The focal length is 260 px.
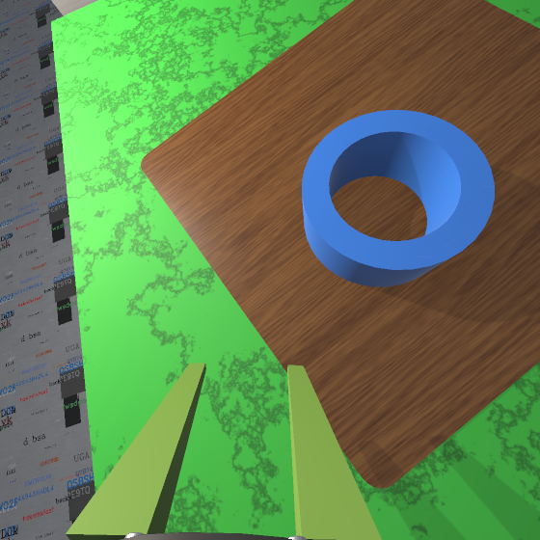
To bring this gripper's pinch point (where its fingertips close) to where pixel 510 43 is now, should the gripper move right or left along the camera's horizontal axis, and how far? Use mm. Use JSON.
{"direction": "right", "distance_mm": 221}

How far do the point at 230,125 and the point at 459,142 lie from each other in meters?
0.190

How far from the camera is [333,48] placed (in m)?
0.259

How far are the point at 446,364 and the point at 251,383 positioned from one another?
0.436 feet

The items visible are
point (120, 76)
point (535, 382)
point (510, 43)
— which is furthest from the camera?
point (120, 76)

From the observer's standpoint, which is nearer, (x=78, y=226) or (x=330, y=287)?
(x=330, y=287)

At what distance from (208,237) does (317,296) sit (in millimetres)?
104

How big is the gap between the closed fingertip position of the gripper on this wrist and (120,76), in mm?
356

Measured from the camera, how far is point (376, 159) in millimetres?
197

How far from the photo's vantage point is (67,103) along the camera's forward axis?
0.301 m

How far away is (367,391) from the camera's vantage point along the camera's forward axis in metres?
0.176

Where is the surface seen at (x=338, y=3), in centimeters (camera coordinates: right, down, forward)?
(7.2, -28.0, 27.5)

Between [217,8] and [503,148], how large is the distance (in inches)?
13.20

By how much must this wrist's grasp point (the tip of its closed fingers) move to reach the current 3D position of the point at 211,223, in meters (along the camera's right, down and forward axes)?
(-0.040, -0.088, 0.102)

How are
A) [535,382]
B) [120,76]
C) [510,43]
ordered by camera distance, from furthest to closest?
1. [120,76]
2. [510,43]
3. [535,382]

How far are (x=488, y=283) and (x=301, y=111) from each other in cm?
20.9

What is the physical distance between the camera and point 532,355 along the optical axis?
0.167m

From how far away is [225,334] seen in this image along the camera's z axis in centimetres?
20.3

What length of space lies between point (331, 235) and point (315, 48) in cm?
22.6

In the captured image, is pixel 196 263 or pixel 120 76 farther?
pixel 120 76

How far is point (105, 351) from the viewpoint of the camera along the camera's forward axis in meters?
0.215

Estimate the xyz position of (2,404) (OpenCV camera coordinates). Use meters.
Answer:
(-1.065, 0.535, 1.044)

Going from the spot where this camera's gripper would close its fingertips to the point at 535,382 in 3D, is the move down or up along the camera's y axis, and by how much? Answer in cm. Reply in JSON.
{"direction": "down", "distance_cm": 2.3}

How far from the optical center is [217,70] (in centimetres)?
27.7

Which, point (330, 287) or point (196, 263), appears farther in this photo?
point (196, 263)

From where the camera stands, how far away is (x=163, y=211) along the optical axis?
242 mm

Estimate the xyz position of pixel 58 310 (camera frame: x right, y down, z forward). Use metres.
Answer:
(-0.901, 0.170, 1.117)
